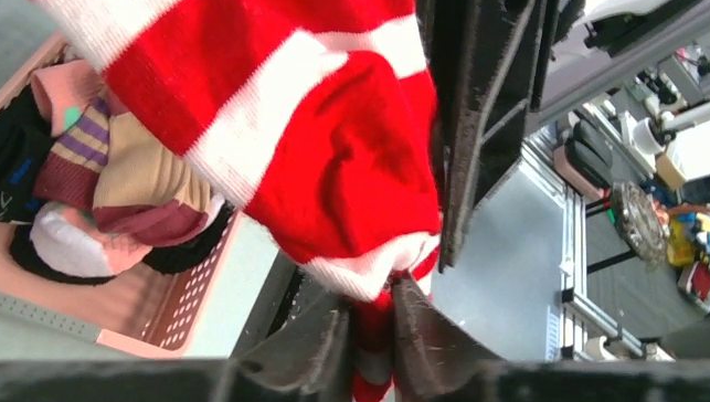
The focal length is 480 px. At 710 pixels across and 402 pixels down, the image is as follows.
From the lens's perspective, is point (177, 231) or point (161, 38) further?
point (177, 231)

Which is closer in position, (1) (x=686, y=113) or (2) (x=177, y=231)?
(2) (x=177, y=231)

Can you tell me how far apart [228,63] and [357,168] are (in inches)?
1.36

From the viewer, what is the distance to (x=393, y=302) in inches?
4.49

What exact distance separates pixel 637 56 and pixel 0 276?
2.974 ft

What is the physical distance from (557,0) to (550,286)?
2.679ft

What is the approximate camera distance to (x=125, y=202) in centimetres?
41.6

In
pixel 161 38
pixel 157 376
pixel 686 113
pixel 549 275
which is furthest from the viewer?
pixel 686 113

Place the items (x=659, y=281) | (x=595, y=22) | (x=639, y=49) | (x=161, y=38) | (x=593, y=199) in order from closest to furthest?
(x=161, y=38) → (x=595, y=22) → (x=639, y=49) → (x=593, y=199) → (x=659, y=281)

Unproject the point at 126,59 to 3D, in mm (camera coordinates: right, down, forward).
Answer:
(-38, -24, 83)

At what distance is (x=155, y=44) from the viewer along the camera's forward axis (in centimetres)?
8.4

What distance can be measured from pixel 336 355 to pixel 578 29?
0.49 m

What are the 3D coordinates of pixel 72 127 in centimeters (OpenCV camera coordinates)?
(-24.5, -6.3, 42.4)

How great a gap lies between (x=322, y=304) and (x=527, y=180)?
0.96 meters

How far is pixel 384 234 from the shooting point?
0.359ft

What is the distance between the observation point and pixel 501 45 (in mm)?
142

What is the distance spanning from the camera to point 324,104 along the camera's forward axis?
10.3cm

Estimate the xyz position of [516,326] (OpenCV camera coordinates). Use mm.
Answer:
(269, 209, 771)

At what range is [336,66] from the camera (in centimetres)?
10.3

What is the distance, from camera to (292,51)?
0.10 metres

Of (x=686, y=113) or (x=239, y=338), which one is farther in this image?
(x=686, y=113)

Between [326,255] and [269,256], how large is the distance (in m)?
0.47

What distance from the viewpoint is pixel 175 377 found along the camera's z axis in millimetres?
34
